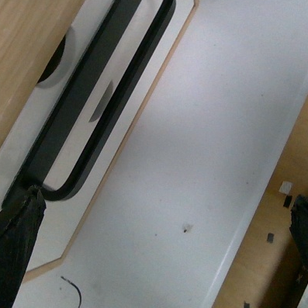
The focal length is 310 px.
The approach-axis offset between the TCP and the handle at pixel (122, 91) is 4.2 inches.
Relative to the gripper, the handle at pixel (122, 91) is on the left.
